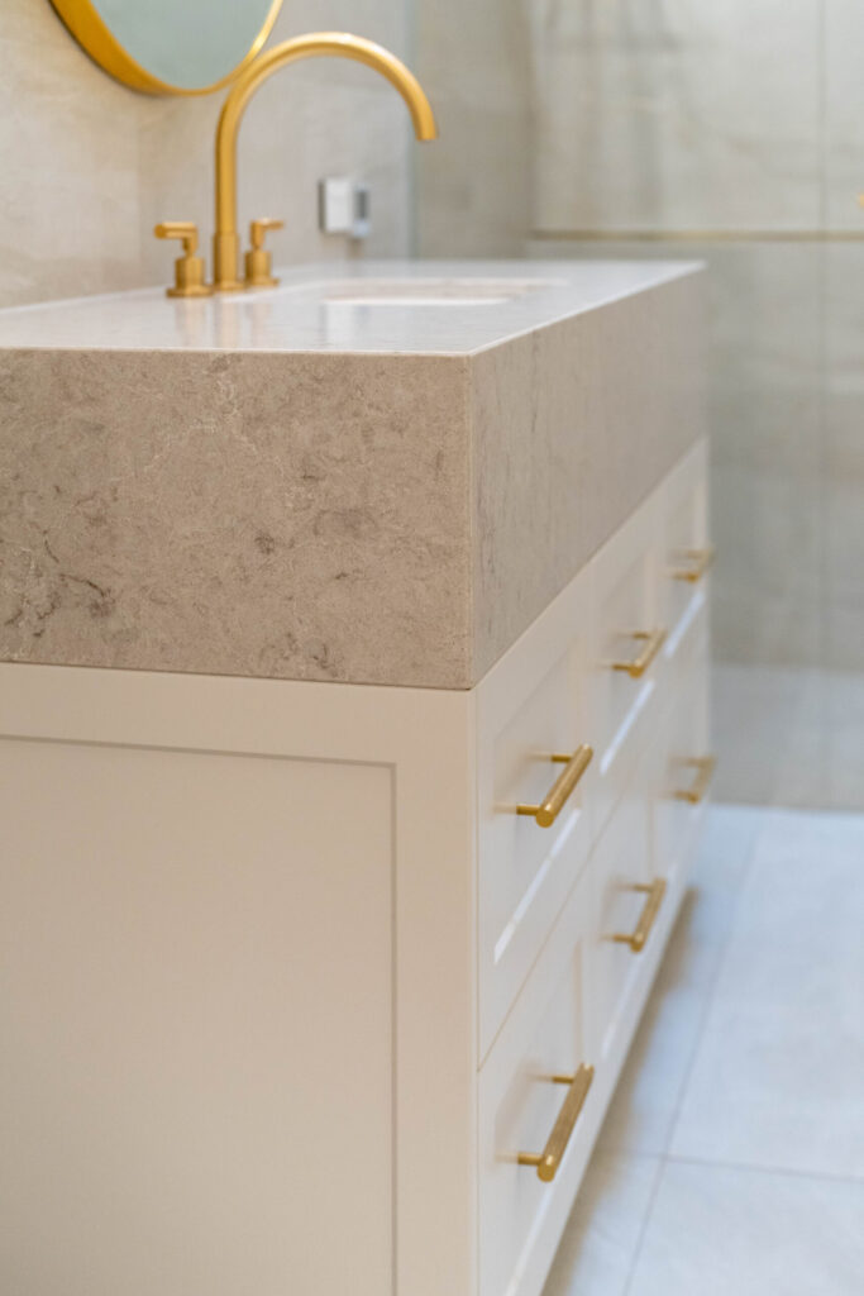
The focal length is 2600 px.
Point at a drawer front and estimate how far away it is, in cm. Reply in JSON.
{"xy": [521, 785], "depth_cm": 176.2}
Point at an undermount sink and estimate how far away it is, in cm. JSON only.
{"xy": [430, 290], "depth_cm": 239.3}
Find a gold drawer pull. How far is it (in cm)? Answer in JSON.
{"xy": [561, 1125], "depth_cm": 185.8}
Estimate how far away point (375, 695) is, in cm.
161.8
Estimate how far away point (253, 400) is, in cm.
160.0
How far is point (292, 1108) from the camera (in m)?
1.679
